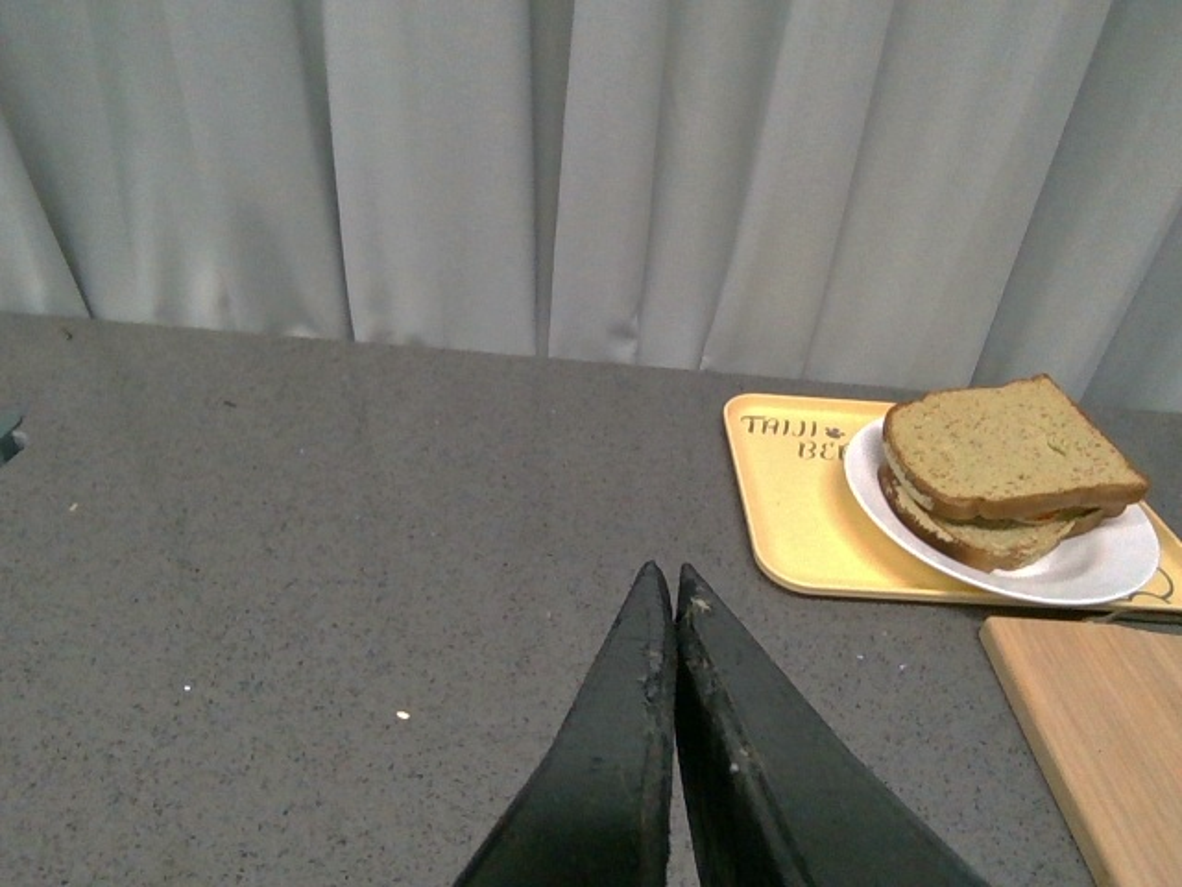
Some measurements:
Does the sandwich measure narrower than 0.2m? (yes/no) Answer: yes
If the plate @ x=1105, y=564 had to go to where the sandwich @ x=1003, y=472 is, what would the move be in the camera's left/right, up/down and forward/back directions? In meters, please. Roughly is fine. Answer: left 0.06m, up 0.06m, forward 0.01m
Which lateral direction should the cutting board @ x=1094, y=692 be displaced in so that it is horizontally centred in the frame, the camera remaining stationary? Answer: left
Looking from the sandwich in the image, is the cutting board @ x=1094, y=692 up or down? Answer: down
